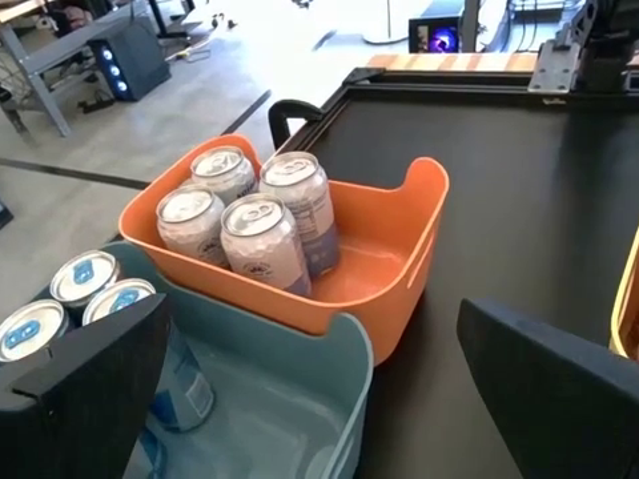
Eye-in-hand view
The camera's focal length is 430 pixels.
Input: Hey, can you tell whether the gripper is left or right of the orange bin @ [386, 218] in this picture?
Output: Left
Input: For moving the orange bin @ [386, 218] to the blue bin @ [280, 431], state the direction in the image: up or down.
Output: Down
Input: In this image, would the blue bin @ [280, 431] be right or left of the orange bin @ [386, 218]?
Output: Left
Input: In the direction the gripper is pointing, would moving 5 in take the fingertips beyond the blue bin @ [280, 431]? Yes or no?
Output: No
